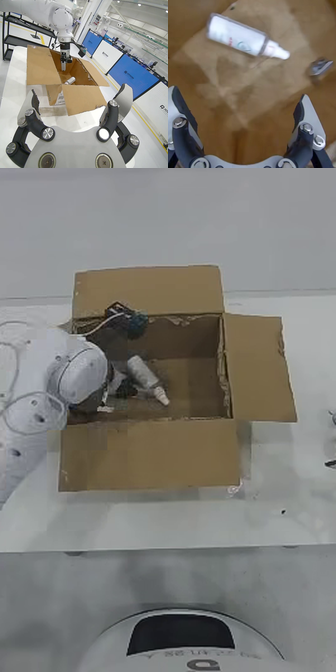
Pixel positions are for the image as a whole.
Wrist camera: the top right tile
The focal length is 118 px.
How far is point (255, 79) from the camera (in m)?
0.232
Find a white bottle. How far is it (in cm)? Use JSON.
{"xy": [240, 36], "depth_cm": 17.4}
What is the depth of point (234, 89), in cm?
23.8
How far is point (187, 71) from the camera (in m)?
0.229
